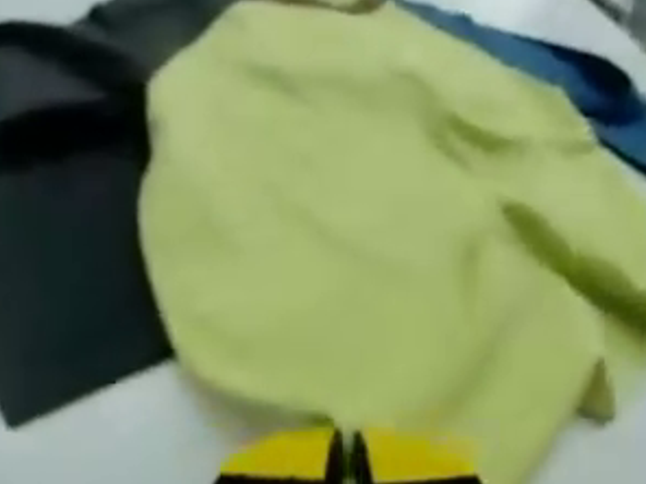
For the spot at pixel x=332, y=301 and the spot at pixel x=369, y=66, whose distance to the camera is larger?
(A) the spot at pixel x=369, y=66
(B) the spot at pixel x=332, y=301
=> (A)
Roughly how far is the spot at pixel x=332, y=301 from the spot at pixel x=417, y=101 in the actual scene?
(A) 27.4 centimeters
(B) 50.8 centimeters
(C) 7.9 centimeters
(D) 14.7 centimeters
=> (D)
Checking: how far is the spot at pixel x=529, y=27 from my camera right now?
(A) 46.2 centimeters
(B) 19.9 centimeters
(C) 30.3 centimeters
=> (A)
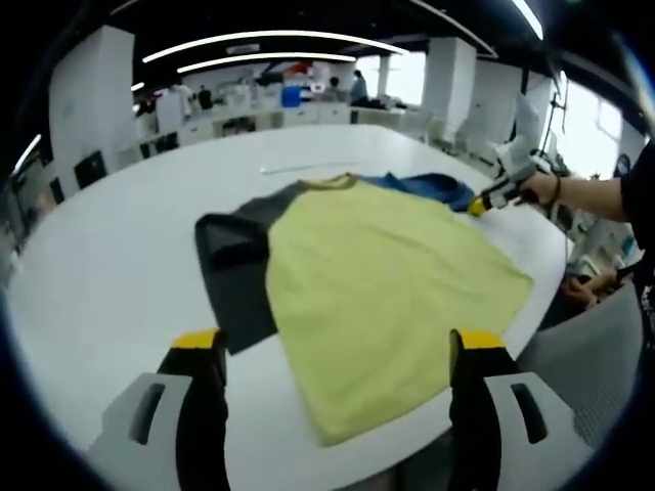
For the spot at pixel x=290, y=56 and the spot at pixel x=209, y=281, whose distance to the camera is larger?
(A) the spot at pixel x=290, y=56
(B) the spot at pixel x=209, y=281
=> (A)
Roughly how far is the spot at pixel x=290, y=56 from the spot at pixel x=192, y=262 in the actual scene?
(A) 668.2 centimeters
(B) 285.0 centimeters
(C) 436.4 centimeters
(D) 186.1 centimeters
=> (A)
Checking: how far is the spot at pixel x=192, y=262 from my camera right now?
(A) 16.2 centimeters
(B) 25.7 centimeters
(C) 6.4 centimeters
(D) 10.2 centimeters
=> (B)
